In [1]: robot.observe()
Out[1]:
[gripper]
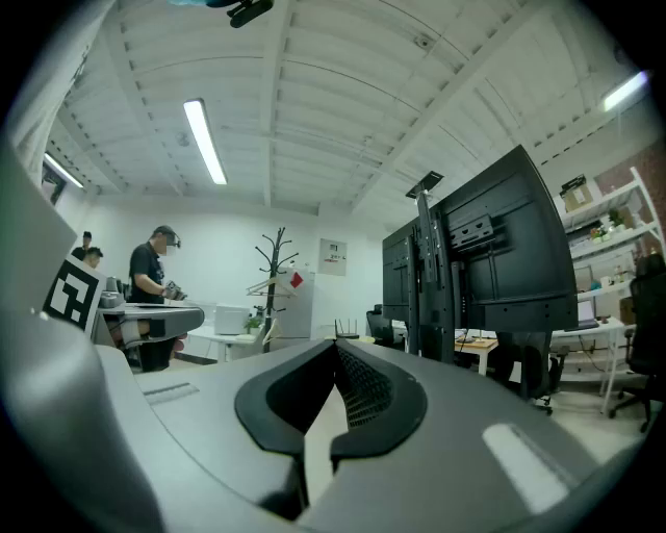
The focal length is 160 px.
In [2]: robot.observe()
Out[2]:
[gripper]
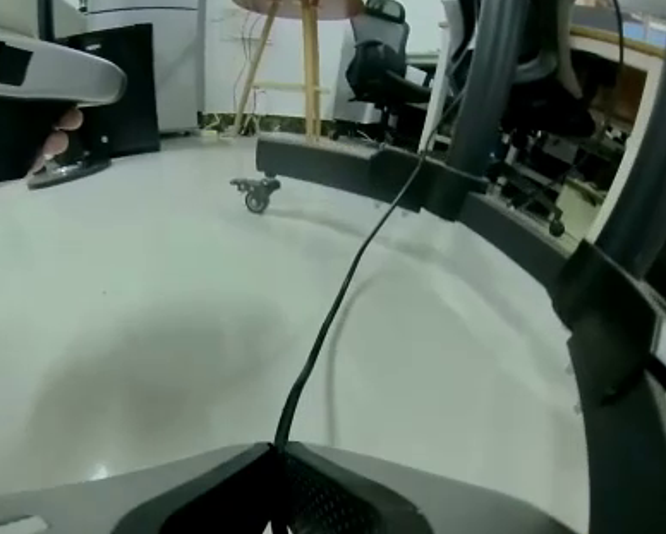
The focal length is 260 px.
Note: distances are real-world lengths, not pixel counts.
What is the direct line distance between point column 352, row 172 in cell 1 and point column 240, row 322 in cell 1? 7.6 ft
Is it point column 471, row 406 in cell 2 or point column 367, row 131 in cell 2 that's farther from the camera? point column 367, row 131 in cell 2
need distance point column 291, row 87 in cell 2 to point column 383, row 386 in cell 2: 4.4 ft
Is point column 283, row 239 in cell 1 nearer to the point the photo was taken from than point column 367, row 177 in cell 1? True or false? false
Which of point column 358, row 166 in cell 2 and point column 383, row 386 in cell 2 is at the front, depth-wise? point column 383, row 386 in cell 2
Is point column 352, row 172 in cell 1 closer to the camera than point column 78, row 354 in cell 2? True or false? false
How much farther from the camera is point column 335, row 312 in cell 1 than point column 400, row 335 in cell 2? 6.8 ft
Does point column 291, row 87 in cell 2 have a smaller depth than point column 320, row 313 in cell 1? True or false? true
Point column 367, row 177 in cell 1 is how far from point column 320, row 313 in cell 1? 7.0 ft
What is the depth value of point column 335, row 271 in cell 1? 8.1 ft
